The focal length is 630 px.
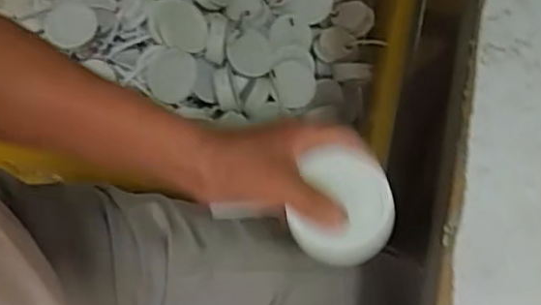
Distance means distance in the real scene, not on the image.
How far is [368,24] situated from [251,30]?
221 millimetres

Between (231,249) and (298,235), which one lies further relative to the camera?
(231,249)

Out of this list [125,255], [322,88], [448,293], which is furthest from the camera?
[322,88]

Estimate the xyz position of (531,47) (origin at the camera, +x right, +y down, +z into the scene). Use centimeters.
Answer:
(19.5, -7.8, 46.4)

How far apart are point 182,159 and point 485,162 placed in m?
0.209

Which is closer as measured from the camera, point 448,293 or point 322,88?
point 448,293

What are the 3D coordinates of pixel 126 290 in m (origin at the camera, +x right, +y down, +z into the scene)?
(-0.119, 0.114, 0.520)

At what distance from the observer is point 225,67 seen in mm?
881

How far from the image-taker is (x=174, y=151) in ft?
1.344

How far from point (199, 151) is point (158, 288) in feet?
0.545

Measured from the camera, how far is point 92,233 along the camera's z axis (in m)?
0.512

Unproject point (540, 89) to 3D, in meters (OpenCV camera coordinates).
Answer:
(0.196, -0.046, 0.453)

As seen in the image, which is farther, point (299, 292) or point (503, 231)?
point (299, 292)

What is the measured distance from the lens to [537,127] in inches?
17.48

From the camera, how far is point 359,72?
3.171ft

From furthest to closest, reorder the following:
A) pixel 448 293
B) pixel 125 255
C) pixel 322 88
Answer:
pixel 322 88 → pixel 125 255 → pixel 448 293

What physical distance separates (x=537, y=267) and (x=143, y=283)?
30.3 centimetres

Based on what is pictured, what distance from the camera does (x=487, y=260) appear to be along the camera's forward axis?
0.413 meters

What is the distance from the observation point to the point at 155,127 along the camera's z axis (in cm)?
40.4

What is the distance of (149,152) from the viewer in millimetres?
409

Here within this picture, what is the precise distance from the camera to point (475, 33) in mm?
468

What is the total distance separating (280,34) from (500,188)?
630 mm

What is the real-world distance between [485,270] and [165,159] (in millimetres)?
223
